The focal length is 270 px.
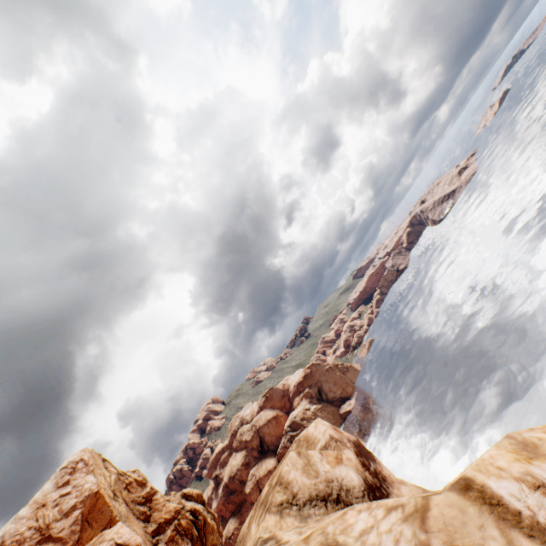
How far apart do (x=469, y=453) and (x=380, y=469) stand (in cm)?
5004

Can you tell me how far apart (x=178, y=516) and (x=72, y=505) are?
14.7 meters

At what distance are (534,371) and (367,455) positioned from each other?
48.6 metres

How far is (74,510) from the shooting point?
95.6ft

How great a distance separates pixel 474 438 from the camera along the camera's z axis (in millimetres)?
39688

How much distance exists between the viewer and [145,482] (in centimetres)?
3997

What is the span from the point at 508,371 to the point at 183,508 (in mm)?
52476

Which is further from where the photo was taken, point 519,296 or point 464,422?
point 519,296

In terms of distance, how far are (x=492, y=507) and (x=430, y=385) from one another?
69766mm

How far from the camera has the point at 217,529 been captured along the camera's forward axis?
41.1m

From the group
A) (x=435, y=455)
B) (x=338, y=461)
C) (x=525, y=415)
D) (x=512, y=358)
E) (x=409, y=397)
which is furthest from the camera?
(x=409, y=397)

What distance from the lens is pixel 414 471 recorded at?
47.7m

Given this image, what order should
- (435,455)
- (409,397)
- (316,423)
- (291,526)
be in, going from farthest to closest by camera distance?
(409,397), (435,455), (316,423), (291,526)

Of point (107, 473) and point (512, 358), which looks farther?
point (512, 358)

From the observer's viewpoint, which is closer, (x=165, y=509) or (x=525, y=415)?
(x=525, y=415)

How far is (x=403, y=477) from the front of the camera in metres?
49.5

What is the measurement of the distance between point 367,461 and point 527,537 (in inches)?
112

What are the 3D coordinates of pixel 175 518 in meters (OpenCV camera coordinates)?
(-13.40, 33.64, 37.44)

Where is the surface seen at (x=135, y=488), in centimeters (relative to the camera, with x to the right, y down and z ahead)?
(-1937, 3028, 3838)

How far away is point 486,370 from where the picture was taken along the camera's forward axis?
45.5 m

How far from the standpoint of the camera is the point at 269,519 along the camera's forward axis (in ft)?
9.42

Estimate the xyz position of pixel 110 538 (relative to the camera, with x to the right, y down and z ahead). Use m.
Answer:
(-5.79, 9.47, 9.73)

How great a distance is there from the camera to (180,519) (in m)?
37.6
